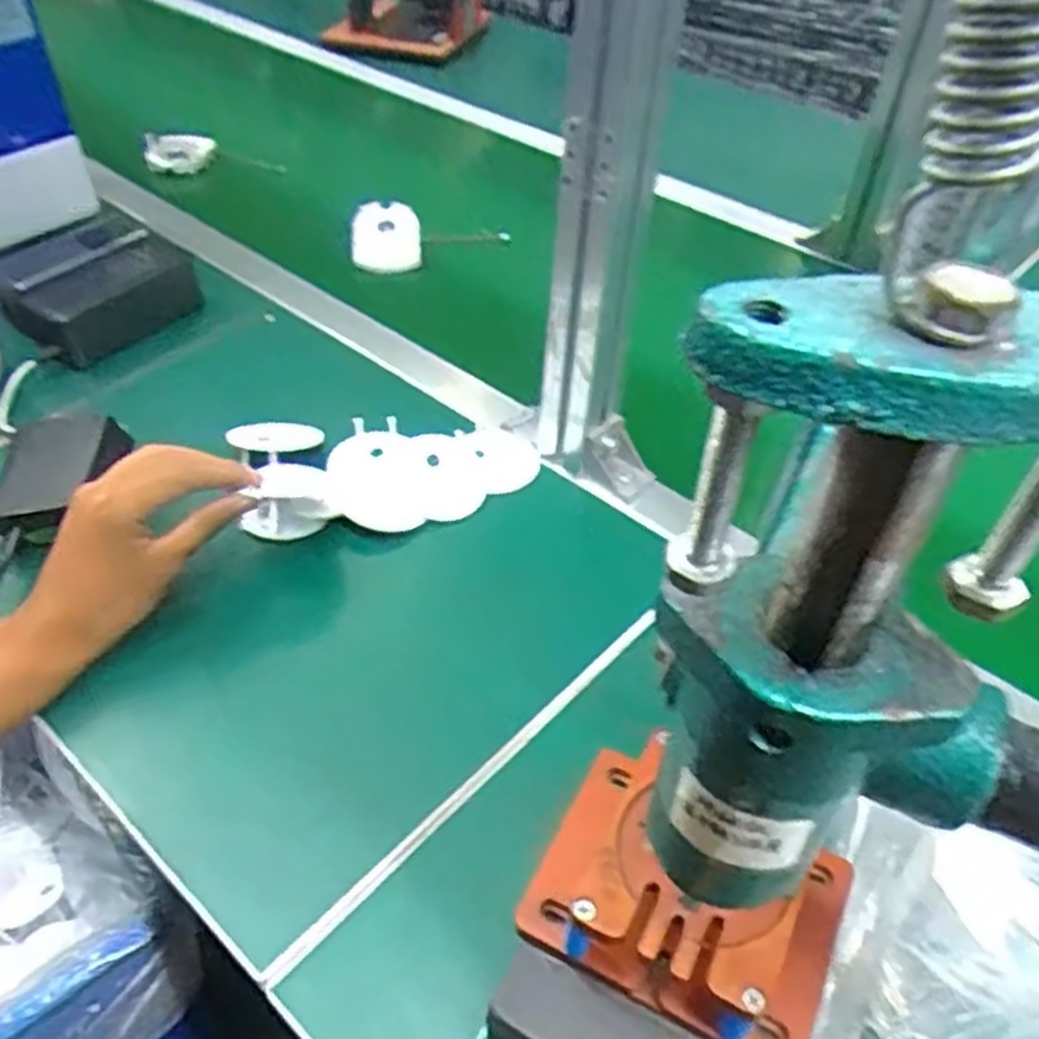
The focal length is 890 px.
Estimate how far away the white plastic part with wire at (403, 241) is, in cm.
82.0
